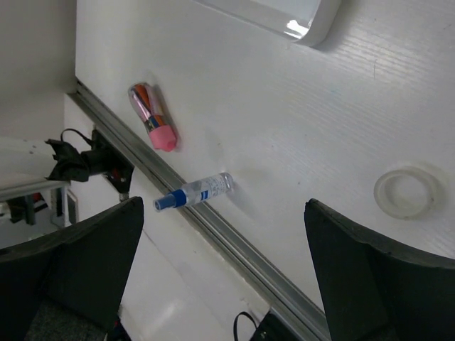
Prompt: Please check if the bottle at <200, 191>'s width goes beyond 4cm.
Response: no

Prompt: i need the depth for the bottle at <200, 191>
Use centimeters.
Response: 39.1cm

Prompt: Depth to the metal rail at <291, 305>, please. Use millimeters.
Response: 412mm

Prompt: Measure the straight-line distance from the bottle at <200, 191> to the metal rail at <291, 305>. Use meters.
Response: 0.219m

